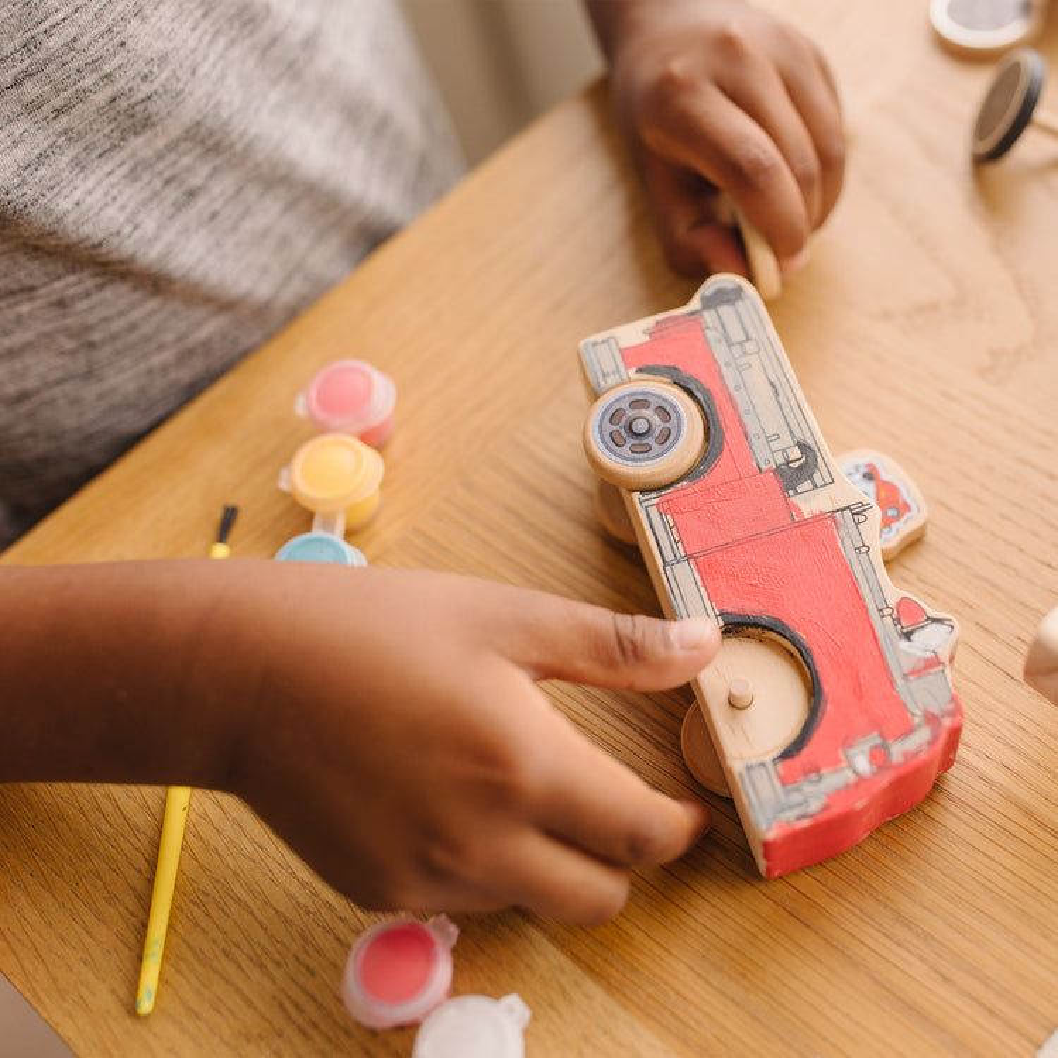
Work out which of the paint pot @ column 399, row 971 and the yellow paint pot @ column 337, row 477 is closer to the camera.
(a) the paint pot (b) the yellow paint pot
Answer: (a)
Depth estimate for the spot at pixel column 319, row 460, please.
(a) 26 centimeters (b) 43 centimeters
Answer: (b)
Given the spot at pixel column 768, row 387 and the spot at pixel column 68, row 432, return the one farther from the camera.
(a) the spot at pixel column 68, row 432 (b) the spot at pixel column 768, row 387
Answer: (a)
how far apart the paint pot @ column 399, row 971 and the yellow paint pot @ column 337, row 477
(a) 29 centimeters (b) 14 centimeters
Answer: (b)
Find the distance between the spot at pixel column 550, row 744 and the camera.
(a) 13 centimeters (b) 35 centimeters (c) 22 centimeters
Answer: (b)
